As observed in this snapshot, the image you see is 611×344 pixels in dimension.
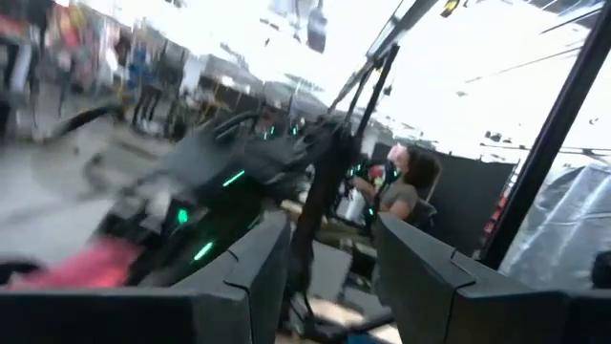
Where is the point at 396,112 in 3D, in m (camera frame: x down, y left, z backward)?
(-0.825, -1.183, -4.101)

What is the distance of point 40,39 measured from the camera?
3765 millimetres

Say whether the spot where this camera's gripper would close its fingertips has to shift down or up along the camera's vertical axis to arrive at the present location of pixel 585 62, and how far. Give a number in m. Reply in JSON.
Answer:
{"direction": "up", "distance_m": 0.227}

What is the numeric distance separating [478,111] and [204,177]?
165.86 inches

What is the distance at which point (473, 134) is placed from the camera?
152.12 inches

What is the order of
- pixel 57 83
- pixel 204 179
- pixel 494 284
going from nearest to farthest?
pixel 494 284 < pixel 204 179 < pixel 57 83

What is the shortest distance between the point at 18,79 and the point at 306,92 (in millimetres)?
3580

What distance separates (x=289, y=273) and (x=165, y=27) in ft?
17.807

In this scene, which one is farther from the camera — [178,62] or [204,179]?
[178,62]

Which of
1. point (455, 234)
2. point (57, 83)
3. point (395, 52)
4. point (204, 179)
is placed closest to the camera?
point (204, 179)

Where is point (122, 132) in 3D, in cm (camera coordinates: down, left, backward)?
(-71.5, 313.6, -521.3)

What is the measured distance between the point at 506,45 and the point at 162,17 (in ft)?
15.824

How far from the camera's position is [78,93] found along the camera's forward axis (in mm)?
4652

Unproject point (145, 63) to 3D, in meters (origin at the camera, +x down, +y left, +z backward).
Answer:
(-1.843, 2.689, -5.101)

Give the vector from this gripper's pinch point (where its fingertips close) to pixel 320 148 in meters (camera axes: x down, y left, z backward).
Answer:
(-0.056, -0.008, -0.335)

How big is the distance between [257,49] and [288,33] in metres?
0.545

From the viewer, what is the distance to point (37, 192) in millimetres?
2473

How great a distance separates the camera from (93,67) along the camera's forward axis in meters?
4.645

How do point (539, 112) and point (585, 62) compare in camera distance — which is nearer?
point (585, 62)

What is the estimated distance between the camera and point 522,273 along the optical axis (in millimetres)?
2329

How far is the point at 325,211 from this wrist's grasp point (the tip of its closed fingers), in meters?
0.496

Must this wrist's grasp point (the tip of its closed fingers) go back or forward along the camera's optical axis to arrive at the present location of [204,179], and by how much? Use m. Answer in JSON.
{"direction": "forward", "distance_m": 0.152}

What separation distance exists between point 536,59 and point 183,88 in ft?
16.095

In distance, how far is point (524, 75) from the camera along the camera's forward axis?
3.473 m

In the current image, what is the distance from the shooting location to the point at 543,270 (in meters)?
2.165

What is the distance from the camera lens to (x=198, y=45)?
4887 mm

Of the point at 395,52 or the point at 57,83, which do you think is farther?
the point at 57,83
